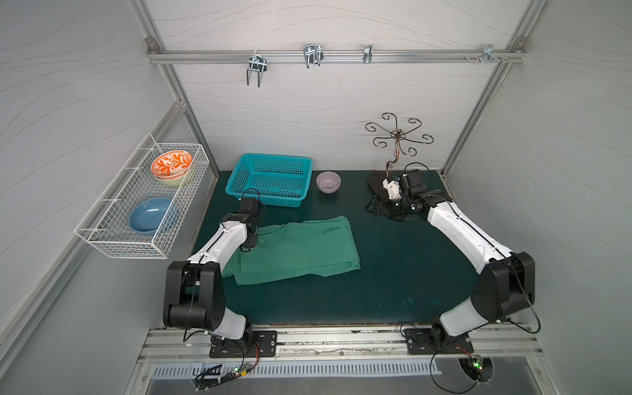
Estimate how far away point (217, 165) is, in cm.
121.6
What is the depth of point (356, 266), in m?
0.90
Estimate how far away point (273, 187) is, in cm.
116.2
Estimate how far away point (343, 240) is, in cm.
95.5
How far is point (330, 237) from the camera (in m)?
0.97
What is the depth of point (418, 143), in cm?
88.3
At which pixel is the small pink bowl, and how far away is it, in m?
(328, 182), 1.145 m
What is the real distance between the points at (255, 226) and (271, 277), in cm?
27.1
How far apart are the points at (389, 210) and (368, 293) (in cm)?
32.5
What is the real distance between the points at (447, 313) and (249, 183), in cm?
94.7
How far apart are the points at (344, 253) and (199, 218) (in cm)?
68.9
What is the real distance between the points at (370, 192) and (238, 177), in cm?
62.2
